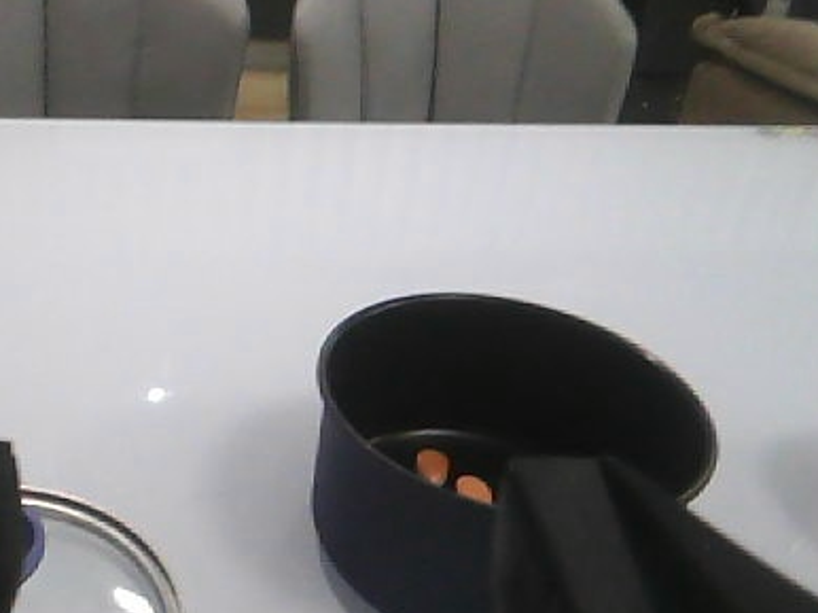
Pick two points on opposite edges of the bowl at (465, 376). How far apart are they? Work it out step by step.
Physical size ~ 16.7 cm
Edge pixels: (333, 560), (611, 331)
Apparent size = sqrt((611 - 333)**2 + (560 - 331)**2) = 360 px
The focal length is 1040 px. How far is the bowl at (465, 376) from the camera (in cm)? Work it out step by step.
Depth = focal length * physical size / apparent size = 1040 * 16.7 / 360 = 48.2 cm
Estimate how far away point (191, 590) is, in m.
0.46
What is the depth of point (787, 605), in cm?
8.3
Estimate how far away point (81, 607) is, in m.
0.44
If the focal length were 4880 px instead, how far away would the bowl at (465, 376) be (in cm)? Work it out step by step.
Depth = focal length * physical size / apparent size = 4880 * 16.7 / 360 = 226.4 cm
